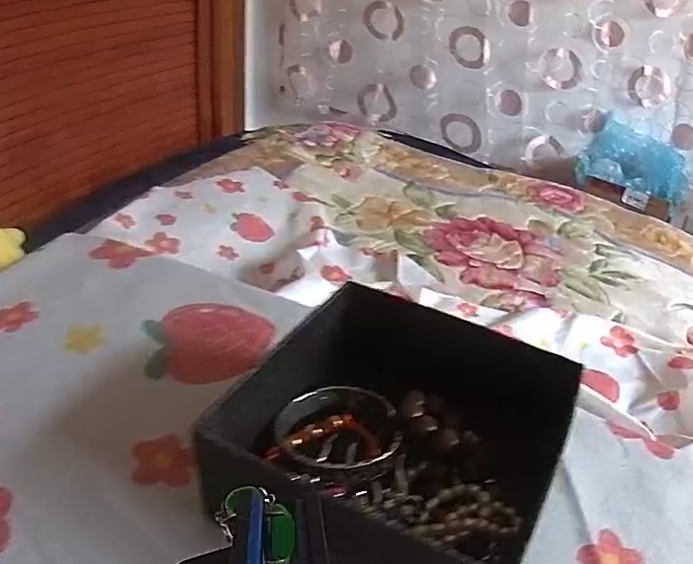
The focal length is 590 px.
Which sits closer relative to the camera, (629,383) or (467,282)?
(629,383)

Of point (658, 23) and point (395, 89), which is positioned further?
point (395, 89)

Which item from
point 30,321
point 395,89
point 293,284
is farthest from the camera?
point 395,89

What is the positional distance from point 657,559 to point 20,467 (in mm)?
316

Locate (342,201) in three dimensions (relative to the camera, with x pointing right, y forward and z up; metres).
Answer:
(-0.007, 1.195, 0.163)

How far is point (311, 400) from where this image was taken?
0.924 ft

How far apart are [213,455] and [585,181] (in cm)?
183.1

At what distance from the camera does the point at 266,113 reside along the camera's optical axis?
2381 mm

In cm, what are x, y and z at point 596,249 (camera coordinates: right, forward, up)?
(51.6, 114.2, 7.9)

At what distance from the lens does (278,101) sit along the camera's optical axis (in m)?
2.334

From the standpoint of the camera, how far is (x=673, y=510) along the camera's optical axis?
0.842ft

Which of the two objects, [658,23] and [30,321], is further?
[658,23]

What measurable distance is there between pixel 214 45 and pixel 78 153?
456 millimetres

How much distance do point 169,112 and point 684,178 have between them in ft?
5.216

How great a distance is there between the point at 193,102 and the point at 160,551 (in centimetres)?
124.9

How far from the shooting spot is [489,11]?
1.839 m

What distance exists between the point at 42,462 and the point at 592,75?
2.004 meters

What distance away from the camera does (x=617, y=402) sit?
2.429ft

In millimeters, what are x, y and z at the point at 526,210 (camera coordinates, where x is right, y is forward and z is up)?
(396, 1253, 164)

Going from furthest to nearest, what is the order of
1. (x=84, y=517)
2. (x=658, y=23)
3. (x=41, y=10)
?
(x=658, y=23) > (x=41, y=10) > (x=84, y=517)

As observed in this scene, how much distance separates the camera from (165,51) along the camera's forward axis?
1.167 m

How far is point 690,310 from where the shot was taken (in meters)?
0.985

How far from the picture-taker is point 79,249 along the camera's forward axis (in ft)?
1.432
